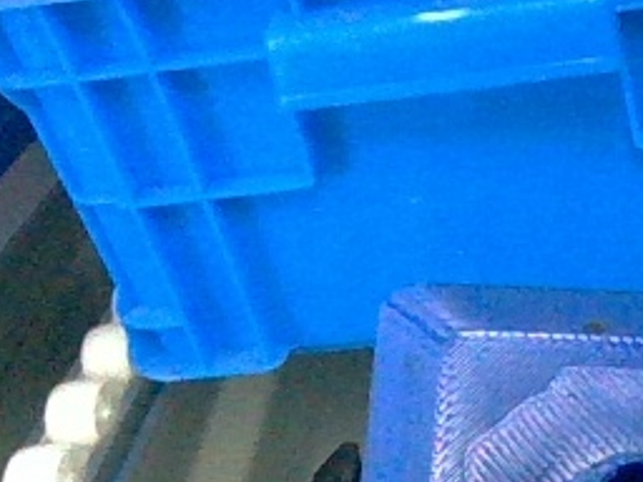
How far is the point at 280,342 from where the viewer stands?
397mm

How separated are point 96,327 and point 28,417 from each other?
5.1 cm

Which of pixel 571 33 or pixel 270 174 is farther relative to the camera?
pixel 270 174

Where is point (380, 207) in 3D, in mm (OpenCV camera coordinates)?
(20, -11, 346)

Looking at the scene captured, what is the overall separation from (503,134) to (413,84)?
0.04m

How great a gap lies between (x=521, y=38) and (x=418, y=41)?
0.096 ft

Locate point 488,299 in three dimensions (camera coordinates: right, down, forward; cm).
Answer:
(1.3, 0.5, 7.7)

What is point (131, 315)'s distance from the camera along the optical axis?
405mm

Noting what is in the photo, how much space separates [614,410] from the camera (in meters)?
0.07

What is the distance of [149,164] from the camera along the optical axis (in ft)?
1.16

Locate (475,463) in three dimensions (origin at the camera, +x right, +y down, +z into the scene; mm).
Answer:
(11, 16, 71)

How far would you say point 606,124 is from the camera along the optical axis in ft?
1.00

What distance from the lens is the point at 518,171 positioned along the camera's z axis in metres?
0.32

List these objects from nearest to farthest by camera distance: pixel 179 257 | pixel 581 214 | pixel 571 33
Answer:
pixel 571 33
pixel 581 214
pixel 179 257

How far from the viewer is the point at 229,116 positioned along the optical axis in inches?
13.18

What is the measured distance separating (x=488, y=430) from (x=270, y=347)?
1.055 feet

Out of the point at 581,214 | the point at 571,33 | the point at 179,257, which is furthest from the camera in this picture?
the point at 179,257

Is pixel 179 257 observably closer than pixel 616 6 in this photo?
No

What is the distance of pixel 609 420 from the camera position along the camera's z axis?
69 millimetres

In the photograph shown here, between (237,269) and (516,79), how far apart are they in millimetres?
131

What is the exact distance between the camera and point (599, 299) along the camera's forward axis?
0.08 metres
